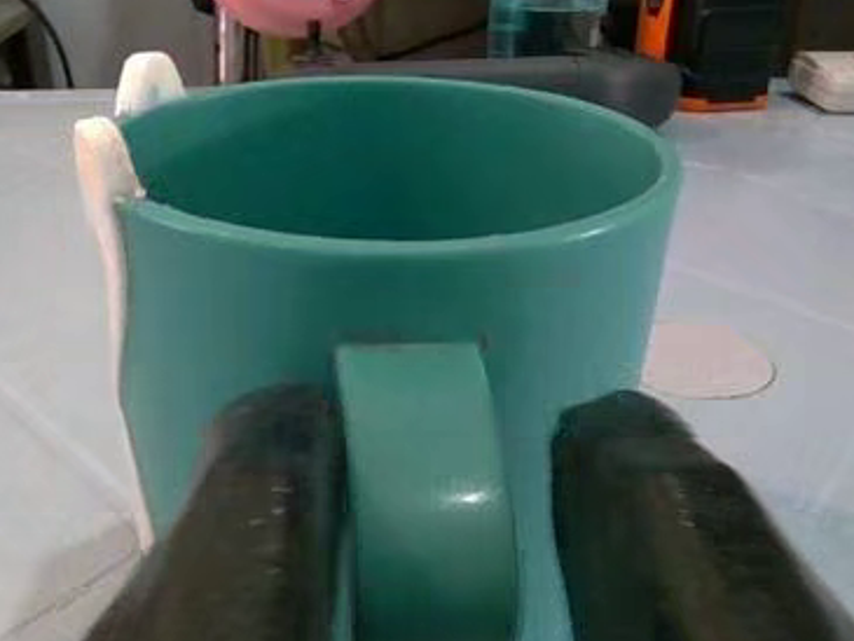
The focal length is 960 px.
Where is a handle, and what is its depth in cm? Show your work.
Location: (431, 506)
Endpoints: (352, 601), (518, 595)
Apparent size = sqrt((518 - 352)^2 + (601 - 595)^2) = 166 px
Actual size ≈ 1.5 cm
Distance from the camera = focal length * actual size / apparent size = 960 * 1.5 / 166 = 8.7 cm
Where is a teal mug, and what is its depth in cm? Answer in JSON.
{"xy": [419, 295], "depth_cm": 10.7}
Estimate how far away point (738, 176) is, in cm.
43.0
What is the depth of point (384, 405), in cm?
9.6
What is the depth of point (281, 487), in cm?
7.9
